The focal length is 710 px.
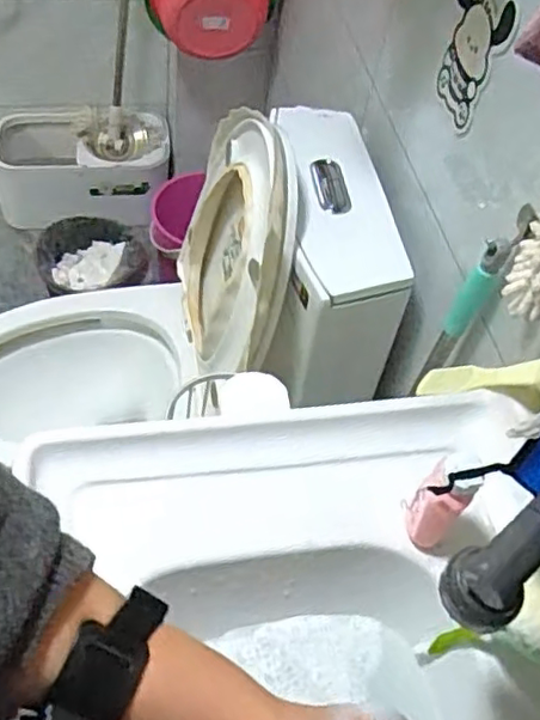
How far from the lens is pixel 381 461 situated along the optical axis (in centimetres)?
65.6

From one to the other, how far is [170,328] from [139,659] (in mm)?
989

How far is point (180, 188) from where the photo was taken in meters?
1.734

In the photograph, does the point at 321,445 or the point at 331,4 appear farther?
the point at 331,4

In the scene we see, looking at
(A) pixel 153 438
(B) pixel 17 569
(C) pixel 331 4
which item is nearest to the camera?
(B) pixel 17 569

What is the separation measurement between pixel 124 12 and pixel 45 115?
15.27 inches

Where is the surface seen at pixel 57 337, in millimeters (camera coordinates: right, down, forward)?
(-394, -42, 1290)

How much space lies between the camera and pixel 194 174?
1.707 metres

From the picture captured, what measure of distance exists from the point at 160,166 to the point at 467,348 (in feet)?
4.133

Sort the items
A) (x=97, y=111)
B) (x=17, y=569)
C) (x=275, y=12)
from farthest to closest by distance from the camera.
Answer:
(x=97, y=111) → (x=275, y=12) → (x=17, y=569)

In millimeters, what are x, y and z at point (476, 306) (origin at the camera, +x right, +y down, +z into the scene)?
(211, -56, 734)

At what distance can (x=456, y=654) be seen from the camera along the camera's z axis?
635mm

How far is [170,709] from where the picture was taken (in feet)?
1.126

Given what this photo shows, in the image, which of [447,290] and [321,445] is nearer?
[321,445]

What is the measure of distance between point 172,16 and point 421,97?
74.5 cm

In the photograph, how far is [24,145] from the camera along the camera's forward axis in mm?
1881

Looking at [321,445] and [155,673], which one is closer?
[155,673]

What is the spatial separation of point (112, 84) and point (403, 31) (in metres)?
1.085

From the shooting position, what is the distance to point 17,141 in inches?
73.92

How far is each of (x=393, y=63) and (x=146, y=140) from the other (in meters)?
1.021

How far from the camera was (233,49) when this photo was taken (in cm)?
146.0

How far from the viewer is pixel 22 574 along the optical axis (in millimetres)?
323

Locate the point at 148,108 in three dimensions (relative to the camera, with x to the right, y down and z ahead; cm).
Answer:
(-32.1, -66.6, 180.4)
